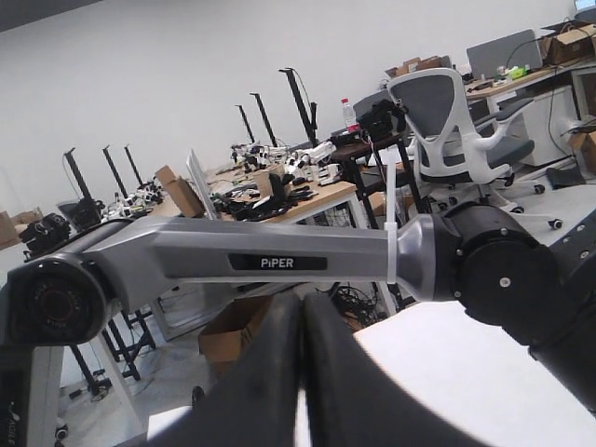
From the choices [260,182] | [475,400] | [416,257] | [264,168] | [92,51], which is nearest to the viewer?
[416,257]

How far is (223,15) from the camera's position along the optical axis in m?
4.504

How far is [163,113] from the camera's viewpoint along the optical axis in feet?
15.096

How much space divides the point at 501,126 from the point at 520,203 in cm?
90.5

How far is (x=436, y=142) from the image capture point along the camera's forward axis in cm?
246.0

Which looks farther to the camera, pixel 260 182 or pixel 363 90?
pixel 363 90

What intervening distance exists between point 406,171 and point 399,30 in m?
3.140

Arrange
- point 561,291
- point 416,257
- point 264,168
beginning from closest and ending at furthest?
1. point 561,291
2. point 416,257
3. point 264,168

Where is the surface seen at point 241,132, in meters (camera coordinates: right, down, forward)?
(-0.601, -0.729, 4.768)

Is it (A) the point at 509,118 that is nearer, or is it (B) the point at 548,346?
(B) the point at 548,346

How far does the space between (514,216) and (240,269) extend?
9.340 ft

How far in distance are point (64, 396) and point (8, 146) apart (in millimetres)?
2776

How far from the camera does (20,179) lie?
14.648 feet

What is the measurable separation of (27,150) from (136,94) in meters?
1.168

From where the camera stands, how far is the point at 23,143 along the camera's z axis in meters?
4.423

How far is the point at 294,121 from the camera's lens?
4.826 m

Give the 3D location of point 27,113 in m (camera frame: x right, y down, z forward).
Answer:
(-2.592, -0.850, 4.379)

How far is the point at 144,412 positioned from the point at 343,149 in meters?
1.603

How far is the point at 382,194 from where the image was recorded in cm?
266.3

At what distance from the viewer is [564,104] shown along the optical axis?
11.319 ft

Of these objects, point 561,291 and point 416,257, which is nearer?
point 561,291

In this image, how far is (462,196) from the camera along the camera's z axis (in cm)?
322.5

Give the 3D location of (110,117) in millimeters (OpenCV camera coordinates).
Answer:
(-1863, -833, 4520)
